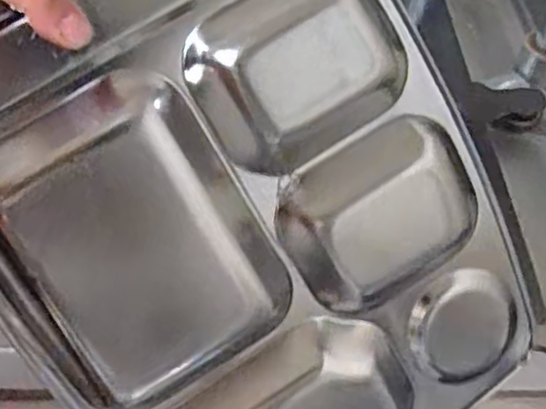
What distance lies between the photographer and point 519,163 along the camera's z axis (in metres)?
0.658

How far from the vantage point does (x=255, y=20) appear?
0.332 meters

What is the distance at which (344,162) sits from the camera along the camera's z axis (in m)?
0.363

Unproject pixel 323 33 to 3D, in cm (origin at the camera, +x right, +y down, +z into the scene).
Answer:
(2.5, -8.6, 32.7)

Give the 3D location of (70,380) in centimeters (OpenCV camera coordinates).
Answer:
(-10.5, 9.1, 35.7)

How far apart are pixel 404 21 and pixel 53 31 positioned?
181mm

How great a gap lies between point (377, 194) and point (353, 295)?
0.194 ft

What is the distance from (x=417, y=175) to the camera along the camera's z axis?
0.355 metres

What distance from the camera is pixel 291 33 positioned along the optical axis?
32.5 centimetres

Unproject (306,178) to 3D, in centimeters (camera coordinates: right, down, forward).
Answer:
(1.9, -1.5, 36.3)

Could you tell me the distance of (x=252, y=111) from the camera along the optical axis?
0.338 m

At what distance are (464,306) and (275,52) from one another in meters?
0.359

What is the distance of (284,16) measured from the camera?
1.082ft

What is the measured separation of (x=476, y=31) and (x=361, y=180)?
0.503m

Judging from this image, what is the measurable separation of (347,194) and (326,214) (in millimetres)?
15

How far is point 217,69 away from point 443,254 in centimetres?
16.6

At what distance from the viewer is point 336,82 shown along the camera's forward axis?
1.093 ft

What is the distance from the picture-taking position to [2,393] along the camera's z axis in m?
0.474
